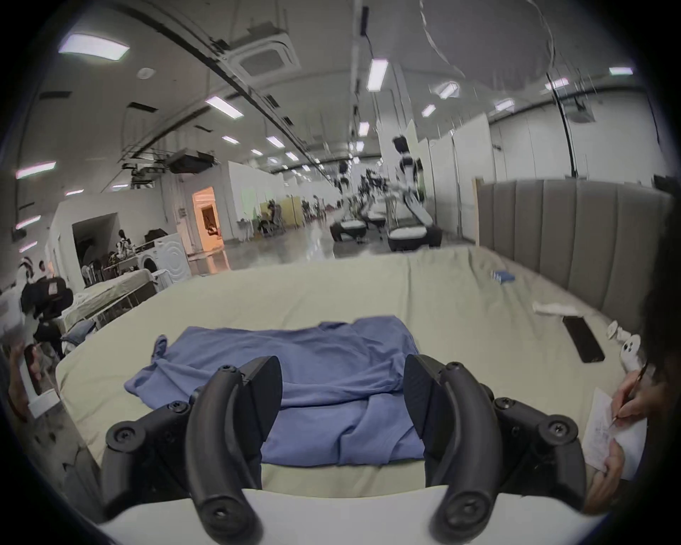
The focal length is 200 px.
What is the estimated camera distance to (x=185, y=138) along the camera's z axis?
507.7 cm

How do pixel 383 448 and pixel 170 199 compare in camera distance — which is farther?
pixel 170 199

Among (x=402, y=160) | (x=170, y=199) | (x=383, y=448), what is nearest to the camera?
(x=383, y=448)

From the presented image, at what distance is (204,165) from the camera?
557.2cm

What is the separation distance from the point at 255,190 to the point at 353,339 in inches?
349.33

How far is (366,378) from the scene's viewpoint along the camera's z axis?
292mm

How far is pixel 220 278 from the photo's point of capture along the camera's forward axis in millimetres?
1020

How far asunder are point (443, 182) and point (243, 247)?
550.5 centimetres

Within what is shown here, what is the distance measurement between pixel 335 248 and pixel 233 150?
7454 millimetres

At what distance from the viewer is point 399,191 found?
7.878 ft

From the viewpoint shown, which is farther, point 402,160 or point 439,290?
point 402,160

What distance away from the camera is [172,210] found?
5511 millimetres

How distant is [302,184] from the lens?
7.767 m

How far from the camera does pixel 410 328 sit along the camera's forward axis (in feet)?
1.390

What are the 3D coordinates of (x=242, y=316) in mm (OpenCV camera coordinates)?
(-302, 135, 570)

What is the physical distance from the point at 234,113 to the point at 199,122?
4050 millimetres

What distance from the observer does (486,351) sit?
0.998 ft

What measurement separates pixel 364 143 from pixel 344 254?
6.767 m

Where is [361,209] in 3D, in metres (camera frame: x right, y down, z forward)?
(0.557, -1.666, 5.112)

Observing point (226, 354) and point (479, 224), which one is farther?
point (479, 224)

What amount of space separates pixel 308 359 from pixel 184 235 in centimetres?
850.9

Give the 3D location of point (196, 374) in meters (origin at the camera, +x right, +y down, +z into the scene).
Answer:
(-0.299, 0.212, 0.316)

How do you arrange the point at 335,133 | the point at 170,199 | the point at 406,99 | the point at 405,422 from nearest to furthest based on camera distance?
the point at 405,422 < the point at 406,99 < the point at 170,199 < the point at 335,133
